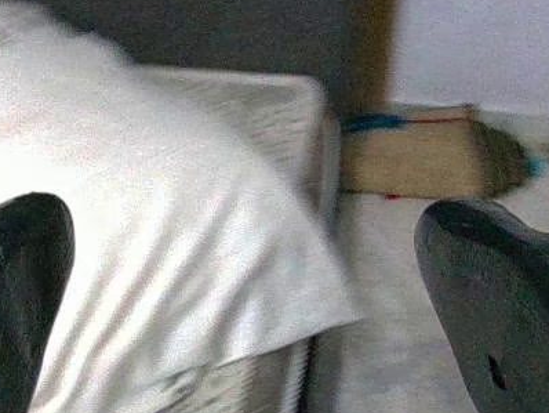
> What is the depth value of pixel (189, 250)?
[A] 9.0 inches
[B] 16.9 inches
B
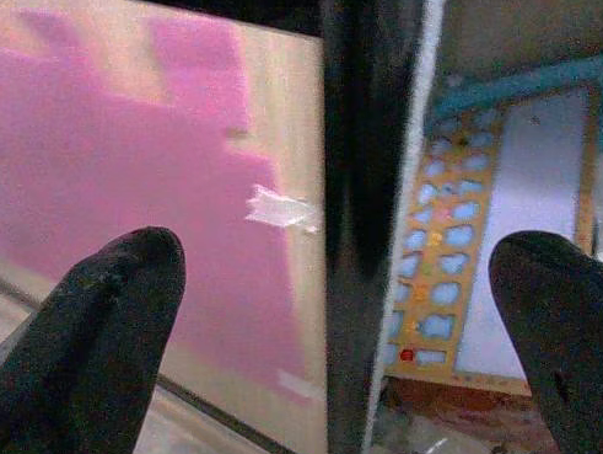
> What is the depth value of the wardrobe door near (369, 175)?
[A] 13.0 inches
[B] 8.6 inches
B
